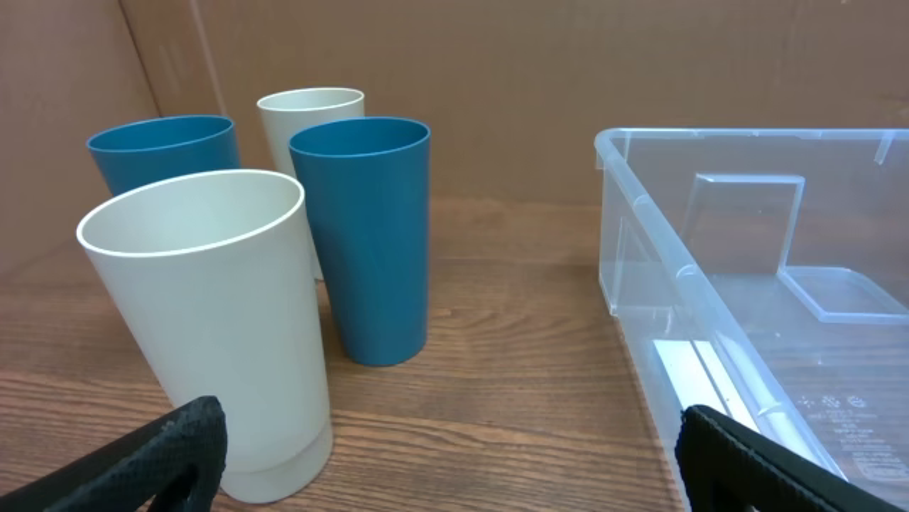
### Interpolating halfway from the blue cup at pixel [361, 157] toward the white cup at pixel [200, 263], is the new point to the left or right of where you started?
left

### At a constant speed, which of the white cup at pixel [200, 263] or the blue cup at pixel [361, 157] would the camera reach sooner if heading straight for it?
the white cup

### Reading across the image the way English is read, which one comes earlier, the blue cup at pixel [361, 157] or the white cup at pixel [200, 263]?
the white cup

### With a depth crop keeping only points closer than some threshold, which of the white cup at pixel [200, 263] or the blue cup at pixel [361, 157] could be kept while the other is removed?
the white cup

